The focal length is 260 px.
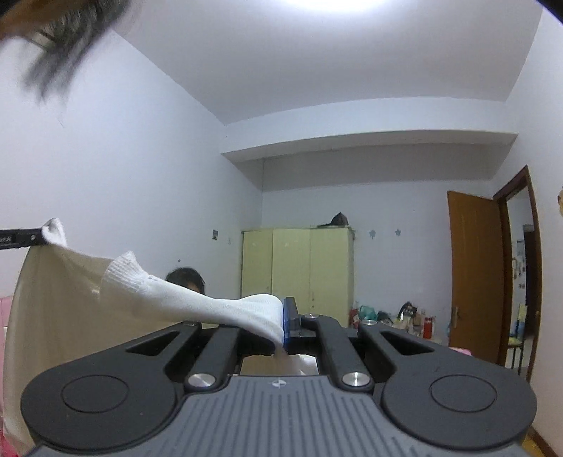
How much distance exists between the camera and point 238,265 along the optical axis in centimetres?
260.4

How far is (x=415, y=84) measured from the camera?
1.720 m

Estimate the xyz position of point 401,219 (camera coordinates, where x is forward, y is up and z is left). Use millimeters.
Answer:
(2430, 101, -1181)

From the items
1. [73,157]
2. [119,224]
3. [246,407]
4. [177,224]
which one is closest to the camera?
[246,407]

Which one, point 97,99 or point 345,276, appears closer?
point 97,99

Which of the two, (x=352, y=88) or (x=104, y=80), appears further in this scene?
(x=352, y=88)

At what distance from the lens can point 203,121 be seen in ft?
7.153

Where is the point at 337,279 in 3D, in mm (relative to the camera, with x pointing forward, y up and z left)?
(2121, -419, -458)

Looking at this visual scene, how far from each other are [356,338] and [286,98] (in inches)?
92.42

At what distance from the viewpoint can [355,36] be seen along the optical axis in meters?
1.381

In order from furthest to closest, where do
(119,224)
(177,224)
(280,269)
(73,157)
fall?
(280,269) → (177,224) → (119,224) → (73,157)

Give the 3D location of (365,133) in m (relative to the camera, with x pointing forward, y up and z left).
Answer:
(2.034, 0.792, -0.691)

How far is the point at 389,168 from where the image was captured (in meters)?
2.554

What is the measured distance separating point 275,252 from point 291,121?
118.9cm

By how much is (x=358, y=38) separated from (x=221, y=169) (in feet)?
5.463

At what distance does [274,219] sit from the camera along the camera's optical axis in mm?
2962

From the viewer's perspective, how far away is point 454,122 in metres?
1.708

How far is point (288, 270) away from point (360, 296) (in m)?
0.792

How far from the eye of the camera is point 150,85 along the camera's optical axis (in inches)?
61.86

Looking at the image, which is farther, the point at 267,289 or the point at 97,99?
the point at 267,289

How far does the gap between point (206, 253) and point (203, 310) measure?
218.4cm

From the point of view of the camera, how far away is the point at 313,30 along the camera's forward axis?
4.507 ft

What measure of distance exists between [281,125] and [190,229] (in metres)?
1.197
